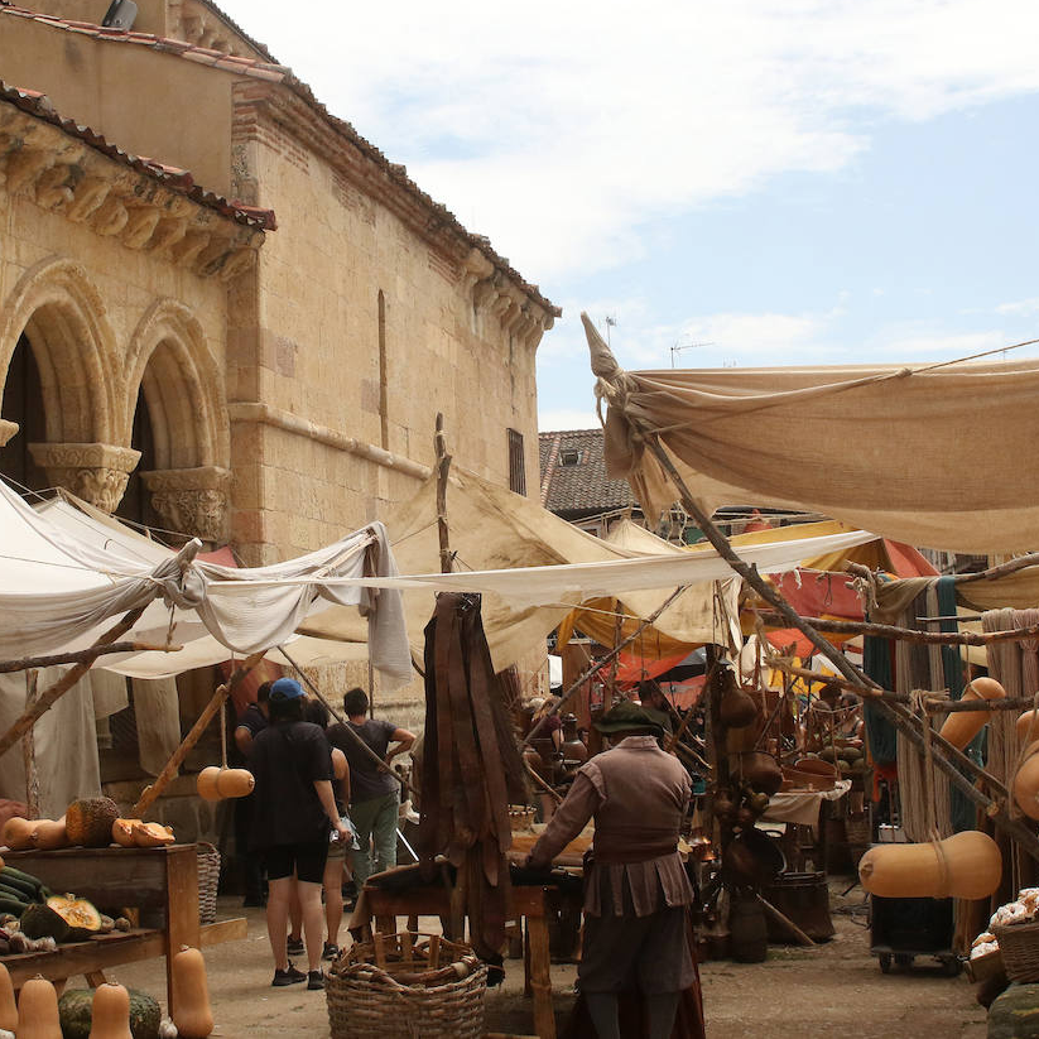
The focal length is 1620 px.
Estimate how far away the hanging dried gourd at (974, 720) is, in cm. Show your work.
Opposite edges: (995, 679), (952, 746)
Actual size ≈ 26.8 cm
Size in the image = √((995 - 952)² + (746 - 679)²) = 80 px
Distance from the camera = focal length · actual size / size in the image = 1620 · 26.8 / 80 = 542.7 cm
